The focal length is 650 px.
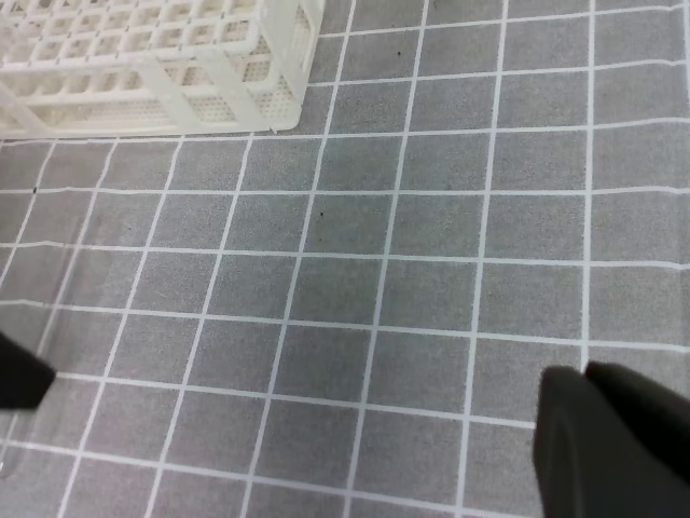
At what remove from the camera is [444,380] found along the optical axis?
0.970 ft

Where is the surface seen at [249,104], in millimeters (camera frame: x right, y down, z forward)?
(-47, -96, 365)

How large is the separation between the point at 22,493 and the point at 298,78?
0.867 ft

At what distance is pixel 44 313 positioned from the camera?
1.228 feet

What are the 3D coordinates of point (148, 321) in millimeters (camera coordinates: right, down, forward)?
(-99, 23, 353)

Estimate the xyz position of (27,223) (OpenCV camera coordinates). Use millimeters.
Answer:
(-189, -33, 408)

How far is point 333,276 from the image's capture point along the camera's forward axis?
333mm

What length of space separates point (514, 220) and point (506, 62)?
0.327ft

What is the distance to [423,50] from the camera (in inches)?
15.01

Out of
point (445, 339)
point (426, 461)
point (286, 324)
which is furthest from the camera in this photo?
point (286, 324)

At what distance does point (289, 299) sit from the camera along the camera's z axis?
0.335 metres

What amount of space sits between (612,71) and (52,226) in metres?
0.329

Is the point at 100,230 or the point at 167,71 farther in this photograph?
the point at 100,230

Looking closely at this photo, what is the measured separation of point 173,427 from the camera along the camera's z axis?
1.057ft

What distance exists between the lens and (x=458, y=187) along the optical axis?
0.336m

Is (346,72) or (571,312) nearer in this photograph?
(571,312)

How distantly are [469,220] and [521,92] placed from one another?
3.18 inches

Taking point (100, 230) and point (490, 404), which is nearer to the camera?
point (490, 404)

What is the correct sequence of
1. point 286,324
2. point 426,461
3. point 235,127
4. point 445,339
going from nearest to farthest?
point 426,461 → point 445,339 → point 286,324 → point 235,127

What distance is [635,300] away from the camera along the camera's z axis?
0.943 ft

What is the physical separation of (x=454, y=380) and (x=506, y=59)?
183mm

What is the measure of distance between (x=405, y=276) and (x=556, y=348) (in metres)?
0.077

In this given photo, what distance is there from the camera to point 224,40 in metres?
0.335
